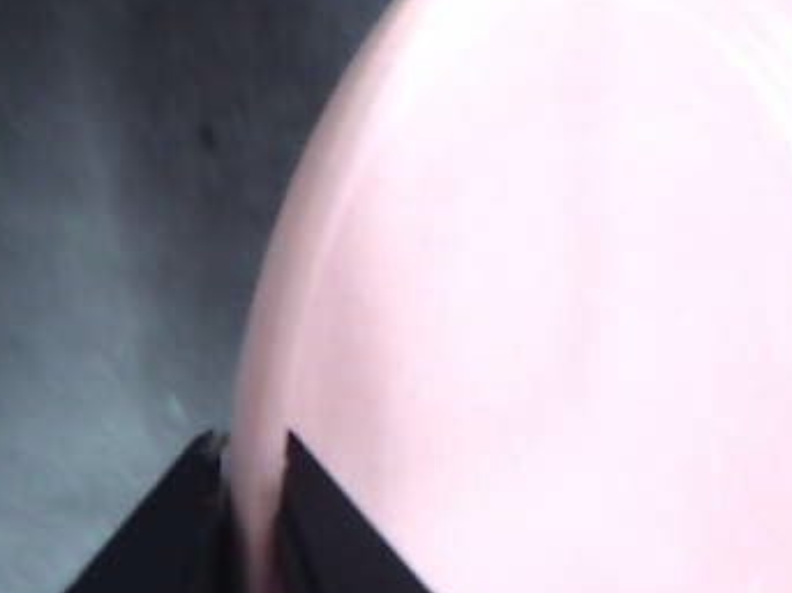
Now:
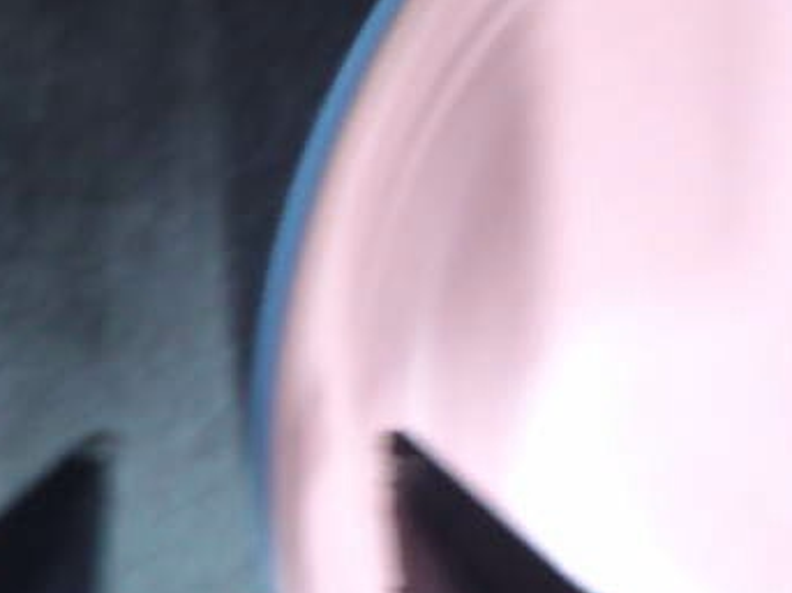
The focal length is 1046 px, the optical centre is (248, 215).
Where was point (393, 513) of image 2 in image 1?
on the gripper
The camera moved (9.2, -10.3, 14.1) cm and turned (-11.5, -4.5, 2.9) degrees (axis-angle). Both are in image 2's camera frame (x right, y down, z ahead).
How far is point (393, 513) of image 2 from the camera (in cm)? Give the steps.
In image 1: it moves with the camera, so can't triangulate
Depth ≈ 10.9 cm
